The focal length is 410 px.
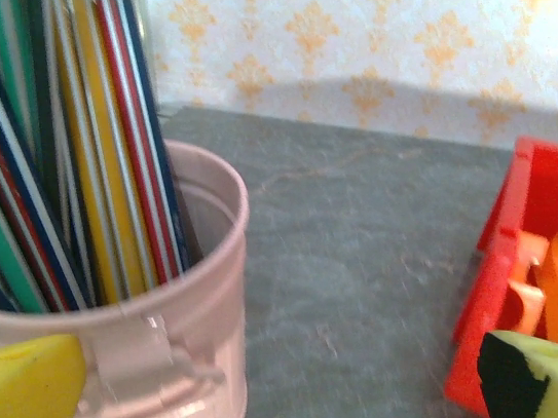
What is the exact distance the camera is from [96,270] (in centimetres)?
14.8

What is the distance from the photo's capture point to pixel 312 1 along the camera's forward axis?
0.43 metres

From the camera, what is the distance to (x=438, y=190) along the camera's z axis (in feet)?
1.20

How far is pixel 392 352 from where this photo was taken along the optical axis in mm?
223

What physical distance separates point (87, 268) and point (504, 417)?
5.26 inches

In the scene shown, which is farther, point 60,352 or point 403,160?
point 403,160

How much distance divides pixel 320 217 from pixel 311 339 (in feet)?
0.39

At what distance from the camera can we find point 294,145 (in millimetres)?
427

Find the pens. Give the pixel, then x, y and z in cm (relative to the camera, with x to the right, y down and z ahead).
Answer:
(102, 143), at (-6.4, -2.4, 14.4)

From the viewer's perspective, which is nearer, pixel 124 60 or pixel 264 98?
pixel 124 60

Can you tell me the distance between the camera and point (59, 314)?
0.14 meters

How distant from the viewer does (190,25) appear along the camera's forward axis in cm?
47.7

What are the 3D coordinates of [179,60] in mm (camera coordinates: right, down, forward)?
(-126, -188, 504)

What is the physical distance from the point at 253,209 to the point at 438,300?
0.15 m

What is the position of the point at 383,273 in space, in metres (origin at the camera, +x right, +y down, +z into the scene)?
(0.071, 0.044, 0.274)

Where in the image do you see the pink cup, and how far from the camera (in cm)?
(194,297), 10.9 cm

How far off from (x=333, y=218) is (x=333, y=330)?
11.0 centimetres

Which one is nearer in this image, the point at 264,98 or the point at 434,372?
the point at 434,372

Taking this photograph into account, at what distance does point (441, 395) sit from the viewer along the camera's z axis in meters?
0.20
